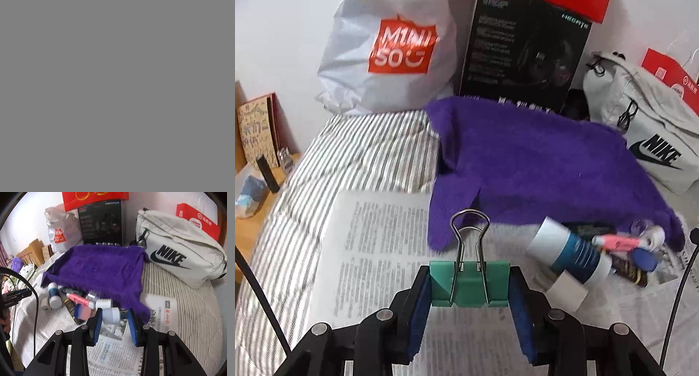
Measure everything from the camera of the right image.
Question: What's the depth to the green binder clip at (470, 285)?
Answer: ~4.1 inches

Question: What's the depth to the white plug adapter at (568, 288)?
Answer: ~5.8 inches

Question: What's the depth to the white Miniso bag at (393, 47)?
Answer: ~9.9 inches

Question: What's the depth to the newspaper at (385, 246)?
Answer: ~6.9 inches

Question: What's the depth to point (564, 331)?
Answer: ~2.3 inches

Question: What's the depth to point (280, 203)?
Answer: ~7.5 inches

